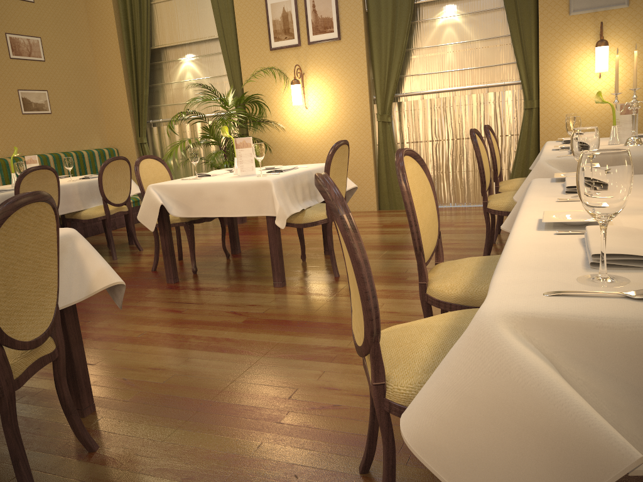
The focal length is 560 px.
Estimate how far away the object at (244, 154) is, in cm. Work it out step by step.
Edges: (243, 137), (247, 175)
Real size: about 28.2 cm
Size in the image = sqrt((247 - 243)^2 + (175 - 137)^2) = 38 px
Distance = focal length * real size / size in the image = 560 * 28.2 / 38 = 415.6 cm
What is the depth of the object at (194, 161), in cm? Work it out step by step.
Edges: (195, 146), (195, 177)
Real size: about 23.8 cm
Size in the image = 177 - 146 = 31 px
Distance = focal length * real size / size in the image = 560 * 23.8 / 31 = 429.9 cm
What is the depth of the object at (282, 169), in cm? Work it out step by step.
Edges: (265, 170), (298, 168)
Real size: about 24.7 cm
Size in the image = sqrt((298 - 265)^2 + (170 - 168)^2) = 33 px
Distance = focal length * real size / size in the image = 560 * 24.7 / 33 = 419.2 cm
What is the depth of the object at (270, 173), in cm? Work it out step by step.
Edges: (260, 174), (279, 172)
Real size: about 13.4 cm
Size in the image = sqrt((279 - 260)^2 + (174 - 172)^2) = 19 px
Distance = focal length * real size / size in the image = 560 * 13.4 / 19 = 394.9 cm
